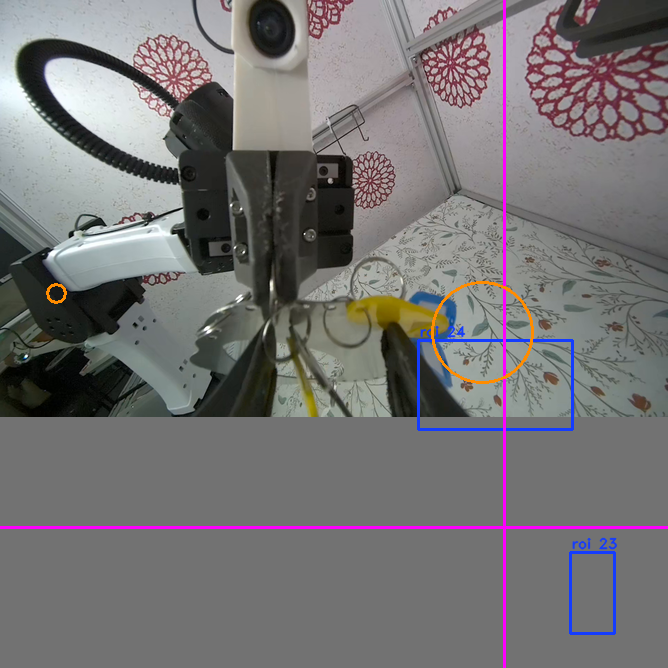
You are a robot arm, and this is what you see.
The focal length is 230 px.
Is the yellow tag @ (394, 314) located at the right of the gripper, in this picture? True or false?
True
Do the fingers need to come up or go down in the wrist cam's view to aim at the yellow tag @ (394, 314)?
Go up.
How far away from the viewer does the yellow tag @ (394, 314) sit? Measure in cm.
Depth: 8.8 centimeters.
